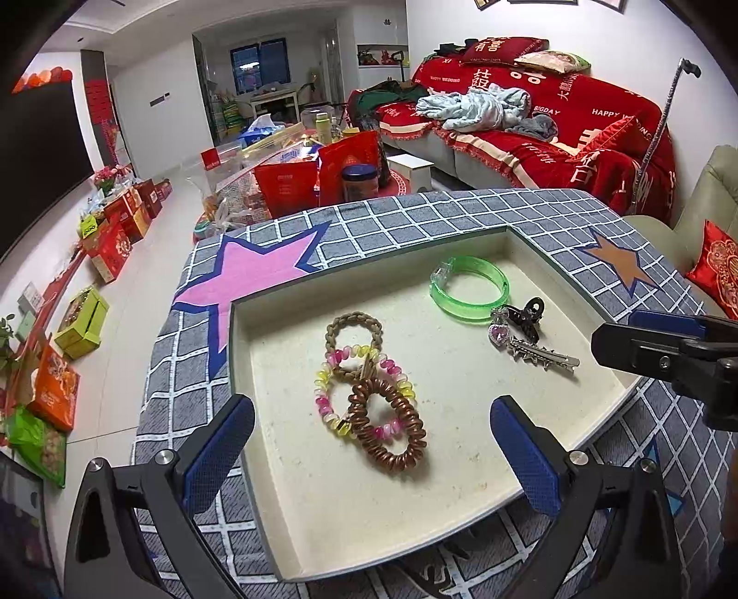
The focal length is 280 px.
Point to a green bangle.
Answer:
[471,288]

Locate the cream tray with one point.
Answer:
(277,461)

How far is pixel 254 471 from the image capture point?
5.39 inches

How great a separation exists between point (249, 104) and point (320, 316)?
230.52 inches

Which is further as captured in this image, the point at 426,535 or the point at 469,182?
the point at 469,182

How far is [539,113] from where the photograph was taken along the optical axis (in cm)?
115.7

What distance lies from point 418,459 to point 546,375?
0.122m

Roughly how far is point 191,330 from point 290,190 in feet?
1.607

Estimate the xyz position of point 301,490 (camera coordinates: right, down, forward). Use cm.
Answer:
(-4.4, 10.9, 15.0)

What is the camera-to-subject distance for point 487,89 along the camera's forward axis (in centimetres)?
143.8

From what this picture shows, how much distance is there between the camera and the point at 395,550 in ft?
0.394

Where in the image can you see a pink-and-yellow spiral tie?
(323, 392)

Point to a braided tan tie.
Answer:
(353, 323)

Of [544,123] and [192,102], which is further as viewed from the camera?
[192,102]

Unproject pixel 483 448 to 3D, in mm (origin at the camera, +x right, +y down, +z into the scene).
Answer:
(72, 86, 159)

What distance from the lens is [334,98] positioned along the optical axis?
4257mm

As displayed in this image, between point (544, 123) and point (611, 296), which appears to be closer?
point (611, 296)

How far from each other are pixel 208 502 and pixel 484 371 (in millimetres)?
190

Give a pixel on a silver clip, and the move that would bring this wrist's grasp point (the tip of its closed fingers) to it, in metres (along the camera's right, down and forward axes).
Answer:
[544,355], offset (0.136, -0.003, 0.062)

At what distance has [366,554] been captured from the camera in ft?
0.396

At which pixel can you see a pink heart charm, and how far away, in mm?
(498,334), 211 mm

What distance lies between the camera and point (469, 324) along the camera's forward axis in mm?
228

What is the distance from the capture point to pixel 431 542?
3.95 inches
